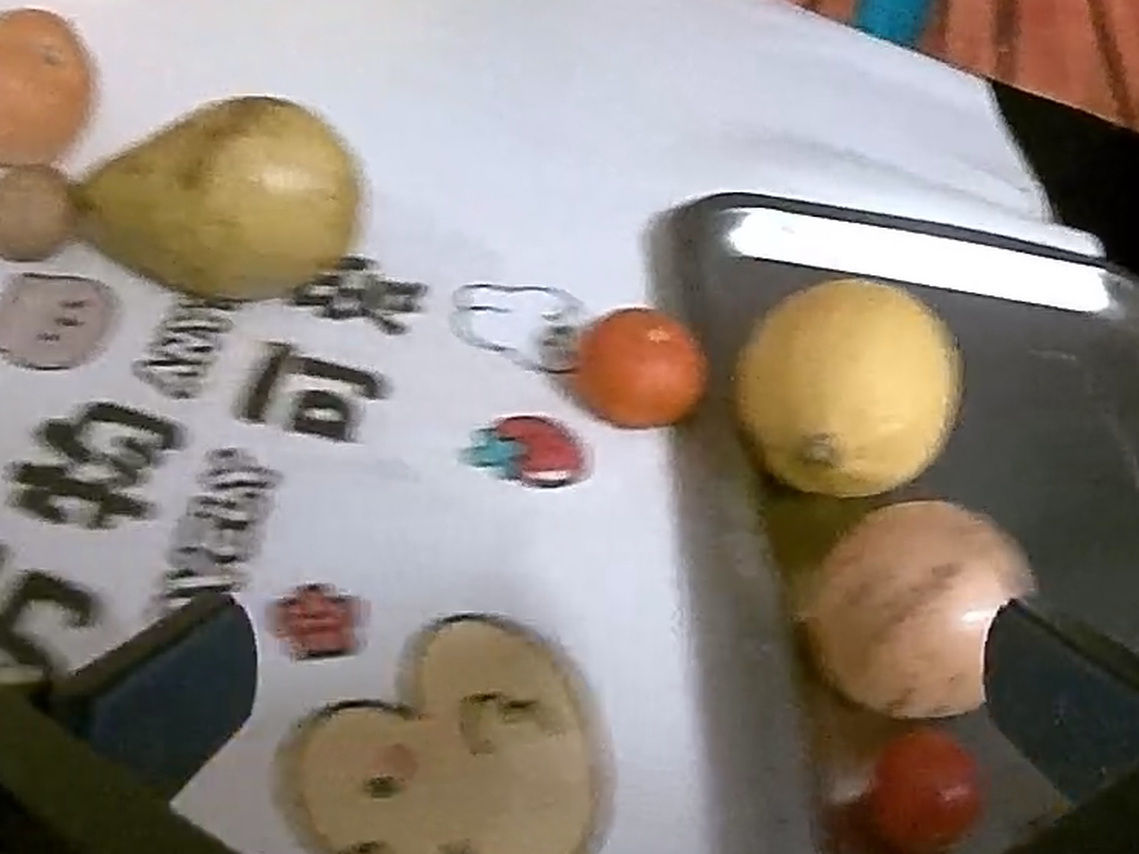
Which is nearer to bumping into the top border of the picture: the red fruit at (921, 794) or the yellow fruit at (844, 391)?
The yellow fruit

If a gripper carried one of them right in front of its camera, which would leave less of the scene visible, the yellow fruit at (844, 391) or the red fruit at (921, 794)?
The yellow fruit

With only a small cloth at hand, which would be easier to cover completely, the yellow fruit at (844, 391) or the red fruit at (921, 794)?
The red fruit

